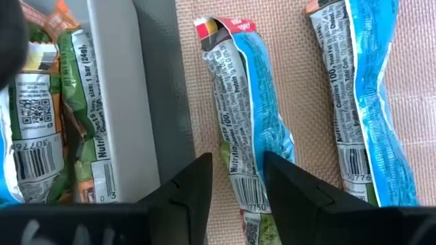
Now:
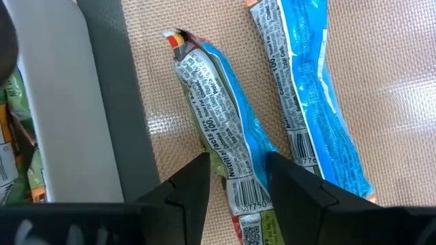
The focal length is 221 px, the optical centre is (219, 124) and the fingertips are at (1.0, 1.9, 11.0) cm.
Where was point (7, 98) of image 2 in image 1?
[62, 87]
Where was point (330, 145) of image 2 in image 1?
[387, 164]
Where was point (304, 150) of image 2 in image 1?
[358, 166]
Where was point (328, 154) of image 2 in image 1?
[385, 173]
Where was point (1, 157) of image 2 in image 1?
[52, 147]
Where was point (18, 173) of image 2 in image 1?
[64, 164]
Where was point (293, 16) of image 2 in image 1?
[362, 27]
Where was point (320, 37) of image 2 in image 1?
[385, 50]
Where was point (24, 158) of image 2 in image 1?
[70, 149]
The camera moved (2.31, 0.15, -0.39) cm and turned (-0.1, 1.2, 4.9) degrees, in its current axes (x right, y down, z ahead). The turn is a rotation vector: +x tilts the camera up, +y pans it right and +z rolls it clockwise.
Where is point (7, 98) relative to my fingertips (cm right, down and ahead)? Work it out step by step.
Match in image 1: (62, 87)
Lens distortion: small
Without the rotation = (62, 87) rotated by (0.1, -1.2, -4.9) degrees = (52, 100)
Shift in x = 52 - 7 = 45 px
Pixels from centre = 52 - 219 = -167 px
Depth = (focal length × move right - pixels from centre × move ahead) / shift = (221 × 2.31 - (-167) × (-0.39)) / 45 = (510.51 - 65.13) / 45 = 445.38 / 45 = 9.9 cm
Right of the camera = (x - centre x) × depth / focal length = (7 - 219) × 9.9 / 221 = -9.5 cm
Down from the camera = (y - centre y) × depth / focal length = (98 - 124) × 9.9 / 221 = -1.2 cm
From the fingertips = (right, down, depth) - fingertips = (-9.5, -1.2, 9.9) - (1.0, 1.9, 11.0) = (-10.5, -3.1, -1.1) cm
If I closed now, would that point be between the fingertips? no
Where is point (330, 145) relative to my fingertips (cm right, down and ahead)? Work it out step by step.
Match in image 1: (387, 164)
Lens distortion: small
Without the rotation = (387, 164) rotated by (0.1, -1.2, -4.9) degrees = (382, 149)
Shift in x = 382 - 330 = 52 px
Pixels from centre = 382 - 219 = 163 px
Depth = (focal length × move right - pixels from centre × move ahead) / shift = (221 × 2.31 - 163 × (-0.39)) / 52 = (510.51 - (-63.57)) / 52 = 574.08 / 52 = 11.0 cm
Right of the camera = (x - centre x) × depth / focal length = (330 - 219) × 11.0 / 221 = 5.5 cm
Down from the camera = (y - centre y) × depth / focal length = (145 - 124) × 11.0 / 221 = 1.0 cm
From the fingertips = (right, down, depth) - fingertips = (5.5, 1.0, 11.0) - (1.0, 1.9, 11.0) = (4.5, -0.9, 0.0) cm
If I closed now, would that point be between the fingertips? maybe
